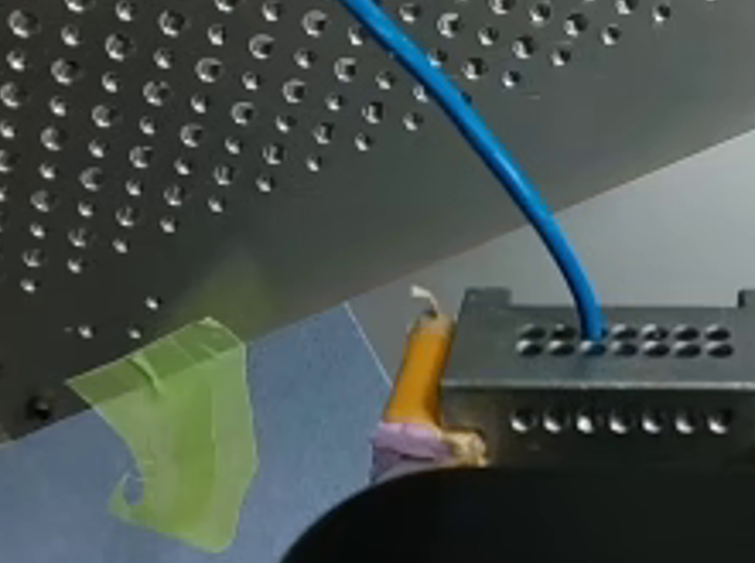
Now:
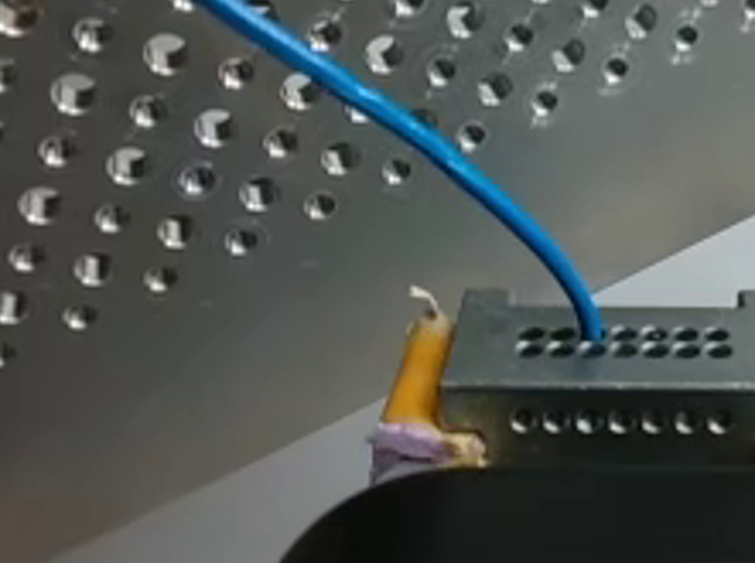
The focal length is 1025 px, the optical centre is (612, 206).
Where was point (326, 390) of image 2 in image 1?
[601, 171]
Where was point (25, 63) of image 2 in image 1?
out of view
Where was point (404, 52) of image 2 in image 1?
out of view
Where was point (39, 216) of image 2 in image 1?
[444, 35]
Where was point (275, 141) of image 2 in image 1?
out of view
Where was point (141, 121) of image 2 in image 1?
out of view
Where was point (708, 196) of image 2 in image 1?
out of view
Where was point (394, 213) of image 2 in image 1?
[656, 45]
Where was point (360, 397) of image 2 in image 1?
[623, 179]
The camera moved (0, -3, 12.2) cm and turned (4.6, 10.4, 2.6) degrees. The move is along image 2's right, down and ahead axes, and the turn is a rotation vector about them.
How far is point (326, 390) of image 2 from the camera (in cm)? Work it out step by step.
In image 1: (601, 171)
Lens distortion: small
Corrected for the turn = (601, 171) rotated by (-4.6, -10.4, -2.6) degrees = (413, 258)
Shift in y = 258 - 390 = -132 px
Pixels from centre = 258 - 206 = 52 px
Depth = (focal length * move down - pixels from centre * move ahead) / shift = (1025 * (-3) - 52 * 12.2) / (-132) = (-3075 - 634.4) / (-132) = -3709.4 / (-132) = 28.1 cm
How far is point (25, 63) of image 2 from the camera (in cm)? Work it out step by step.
In image 1: out of view, so can't triangulate
Depth: about 20.6 cm
